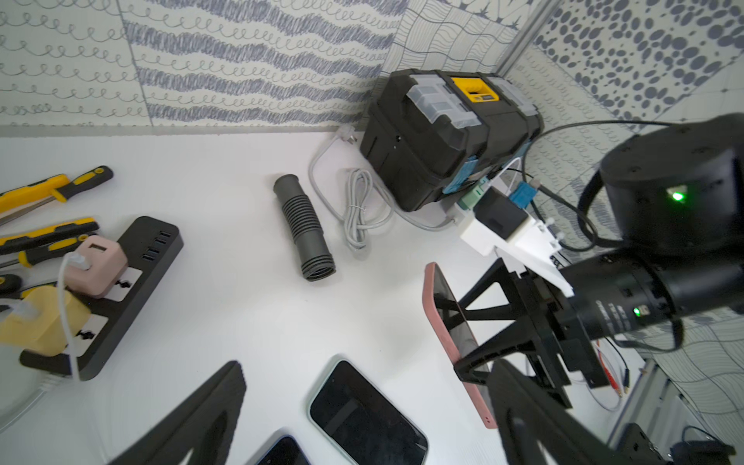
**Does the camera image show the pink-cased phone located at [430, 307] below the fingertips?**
no

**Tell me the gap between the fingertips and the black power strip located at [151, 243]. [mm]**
331 millimeters

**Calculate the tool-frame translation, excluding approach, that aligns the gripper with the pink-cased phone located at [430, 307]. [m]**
0.056 meters right; 0.077 meters down

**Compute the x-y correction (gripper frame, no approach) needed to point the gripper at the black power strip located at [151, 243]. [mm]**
253 millimeters left; 66 millimeters down

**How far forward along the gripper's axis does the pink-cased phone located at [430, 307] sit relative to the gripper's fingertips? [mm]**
115 millimeters

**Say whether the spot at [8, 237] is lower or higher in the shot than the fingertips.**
higher

